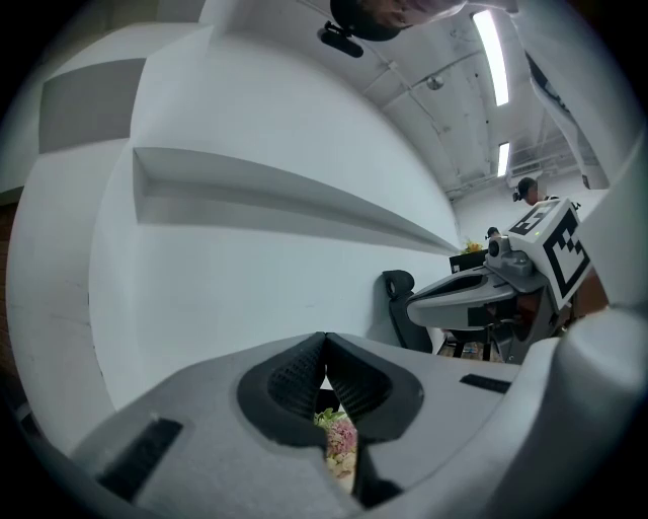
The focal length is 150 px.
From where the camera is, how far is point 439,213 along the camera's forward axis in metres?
1.81

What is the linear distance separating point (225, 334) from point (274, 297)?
0.20 metres

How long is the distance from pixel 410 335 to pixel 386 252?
53.4 cm

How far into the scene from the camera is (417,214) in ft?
3.67

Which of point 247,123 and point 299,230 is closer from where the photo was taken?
point 247,123

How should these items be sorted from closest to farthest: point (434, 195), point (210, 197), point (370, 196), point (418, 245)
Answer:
point (210, 197)
point (370, 196)
point (418, 245)
point (434, 195)

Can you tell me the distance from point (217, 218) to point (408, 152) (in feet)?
7.11

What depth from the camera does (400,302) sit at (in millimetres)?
788

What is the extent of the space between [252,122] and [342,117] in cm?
65.9

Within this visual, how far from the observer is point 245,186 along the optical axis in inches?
18.95

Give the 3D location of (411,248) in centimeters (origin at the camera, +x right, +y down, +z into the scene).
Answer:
(80.2, -8.2, 126.8)

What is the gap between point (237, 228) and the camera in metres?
0.47

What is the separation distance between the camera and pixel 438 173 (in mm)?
2562

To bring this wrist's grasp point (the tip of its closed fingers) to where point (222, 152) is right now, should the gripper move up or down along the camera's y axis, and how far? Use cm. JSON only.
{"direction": "up", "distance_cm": 34.1}

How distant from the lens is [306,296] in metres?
0.59

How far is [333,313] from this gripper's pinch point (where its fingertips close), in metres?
0.58

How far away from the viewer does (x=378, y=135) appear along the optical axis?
1.02m

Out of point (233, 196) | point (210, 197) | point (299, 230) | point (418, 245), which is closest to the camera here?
point (210, 197)

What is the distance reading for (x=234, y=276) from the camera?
1.470ft

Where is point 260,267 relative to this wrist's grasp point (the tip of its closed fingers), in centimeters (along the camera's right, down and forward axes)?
(-22.3, -2.2, 39.5)

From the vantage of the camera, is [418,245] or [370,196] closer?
[370,196]

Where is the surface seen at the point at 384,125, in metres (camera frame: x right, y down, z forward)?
(0.647, -1.405, 1.247)

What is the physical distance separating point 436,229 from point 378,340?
55.59 inches

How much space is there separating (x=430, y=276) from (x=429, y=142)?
2.23 meters

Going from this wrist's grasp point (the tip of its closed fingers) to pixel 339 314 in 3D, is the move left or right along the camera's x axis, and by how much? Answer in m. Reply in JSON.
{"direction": "right", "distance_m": 0.068}

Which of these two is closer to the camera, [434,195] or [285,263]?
[285,263]

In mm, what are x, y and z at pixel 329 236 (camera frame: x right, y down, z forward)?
(31, -100, 714)
